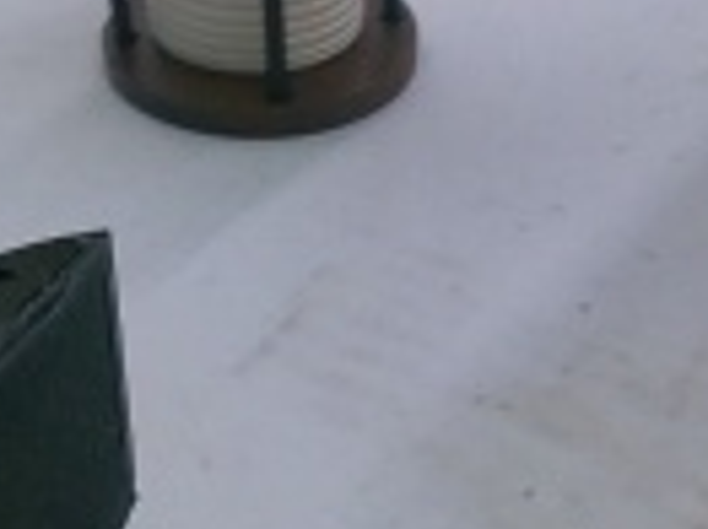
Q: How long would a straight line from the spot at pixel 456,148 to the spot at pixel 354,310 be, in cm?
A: Somewhere around 8.5 cm.
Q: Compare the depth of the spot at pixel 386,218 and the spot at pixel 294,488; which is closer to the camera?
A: The spot at pixel 294,488 is nearer the lens.
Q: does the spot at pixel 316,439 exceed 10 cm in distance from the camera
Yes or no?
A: Yes
